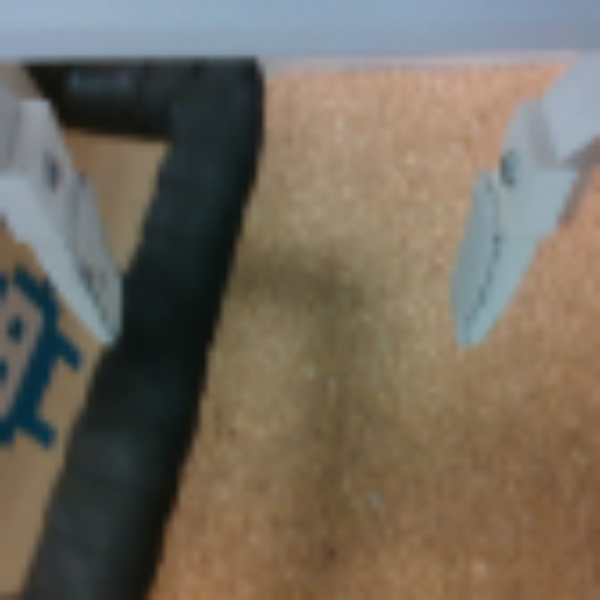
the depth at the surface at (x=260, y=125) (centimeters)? It's roughly 24.6 cm from the lens.
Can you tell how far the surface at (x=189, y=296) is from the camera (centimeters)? It's roughly 20.9 cm from the lens.
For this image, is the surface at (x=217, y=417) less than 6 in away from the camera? No
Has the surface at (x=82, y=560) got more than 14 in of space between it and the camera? No
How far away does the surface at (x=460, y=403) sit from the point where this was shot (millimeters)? The camera is 342 mm from the surface at (x=460, y=403).
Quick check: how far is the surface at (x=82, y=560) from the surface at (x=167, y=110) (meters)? Around 0.150 m, point to point.
